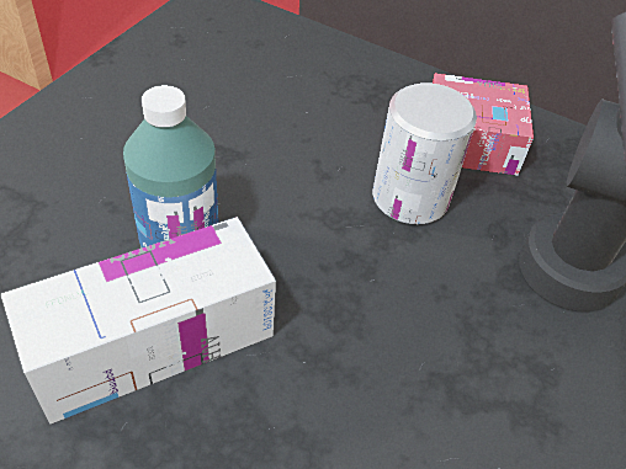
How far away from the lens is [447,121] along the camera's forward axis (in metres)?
0.574

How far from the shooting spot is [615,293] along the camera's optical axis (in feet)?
1.904

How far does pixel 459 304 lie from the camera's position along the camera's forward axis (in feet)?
1.928

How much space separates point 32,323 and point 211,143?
7.22 inches

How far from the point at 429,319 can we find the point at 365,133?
235 millimetres

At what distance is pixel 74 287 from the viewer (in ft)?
1.575

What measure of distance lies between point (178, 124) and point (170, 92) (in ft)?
0.075

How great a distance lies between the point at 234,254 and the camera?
20.08 inches

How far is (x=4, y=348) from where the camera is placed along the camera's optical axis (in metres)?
0.528

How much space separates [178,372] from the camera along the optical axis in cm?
52.3

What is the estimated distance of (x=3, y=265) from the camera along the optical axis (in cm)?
58.0

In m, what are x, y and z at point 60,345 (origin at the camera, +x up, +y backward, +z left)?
(-0.073, -0.449, 0.165)

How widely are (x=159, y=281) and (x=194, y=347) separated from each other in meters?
0.058

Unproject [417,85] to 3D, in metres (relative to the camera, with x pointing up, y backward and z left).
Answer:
(0.129, -0.603, -0.090)

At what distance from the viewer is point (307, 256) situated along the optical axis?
24.03 inches

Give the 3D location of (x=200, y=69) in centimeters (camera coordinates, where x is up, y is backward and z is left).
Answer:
(18.4, -77.8, 12.6)

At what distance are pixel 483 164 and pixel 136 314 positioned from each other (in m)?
0.388

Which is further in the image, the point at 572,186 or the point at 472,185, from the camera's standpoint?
the point at 472,185

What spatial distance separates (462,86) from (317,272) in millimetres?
257
